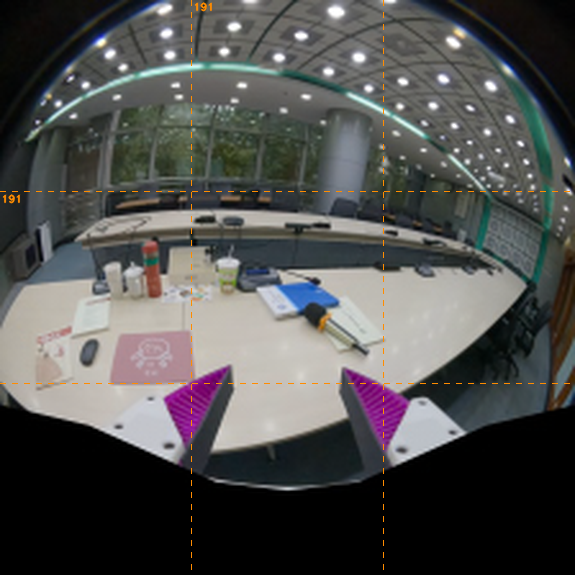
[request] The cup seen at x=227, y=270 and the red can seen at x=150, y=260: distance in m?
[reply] 0.31
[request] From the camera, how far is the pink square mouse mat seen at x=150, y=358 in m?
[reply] 0.53
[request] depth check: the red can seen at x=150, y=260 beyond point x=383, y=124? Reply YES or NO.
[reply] NO
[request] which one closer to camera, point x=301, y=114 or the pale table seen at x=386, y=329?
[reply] pale table seen at x=386, y=329
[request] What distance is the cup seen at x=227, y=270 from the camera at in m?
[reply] 0.85
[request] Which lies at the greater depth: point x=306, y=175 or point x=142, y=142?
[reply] point x=306, y=175
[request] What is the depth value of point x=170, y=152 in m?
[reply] 4.00
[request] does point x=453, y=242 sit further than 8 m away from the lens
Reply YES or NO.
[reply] NO
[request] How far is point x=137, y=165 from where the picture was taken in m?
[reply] 3.72
